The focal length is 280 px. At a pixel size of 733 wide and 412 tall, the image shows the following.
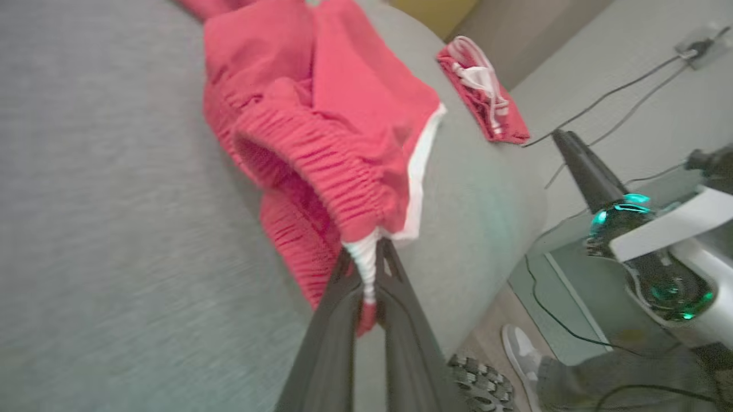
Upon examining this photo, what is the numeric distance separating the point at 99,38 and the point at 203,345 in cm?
17.5

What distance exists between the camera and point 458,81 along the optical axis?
1.388 feet

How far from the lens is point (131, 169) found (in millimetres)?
127

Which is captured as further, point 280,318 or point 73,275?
point 280,318

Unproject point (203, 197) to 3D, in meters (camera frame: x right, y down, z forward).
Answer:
(-0.083, -0.011, 0.142)

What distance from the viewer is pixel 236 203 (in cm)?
15.1

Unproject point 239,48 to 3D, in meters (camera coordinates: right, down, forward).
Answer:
(-0.058, -0.078, 0.125)

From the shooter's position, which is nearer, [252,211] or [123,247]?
[123,247]

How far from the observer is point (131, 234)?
11.7cm

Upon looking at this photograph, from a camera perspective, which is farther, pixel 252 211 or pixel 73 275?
pixel 252 211

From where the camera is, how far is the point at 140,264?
115mm

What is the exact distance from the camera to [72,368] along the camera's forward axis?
0.091 meters

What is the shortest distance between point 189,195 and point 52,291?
6.2 centimetres

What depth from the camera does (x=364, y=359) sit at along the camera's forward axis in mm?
164

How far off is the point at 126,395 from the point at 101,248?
0.057 m

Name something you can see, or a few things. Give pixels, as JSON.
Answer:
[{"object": "shoe", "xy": [521, 355]}, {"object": "garment", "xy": [321, 131]}]

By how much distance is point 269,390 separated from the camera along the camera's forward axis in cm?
13.0

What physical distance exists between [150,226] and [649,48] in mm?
1167
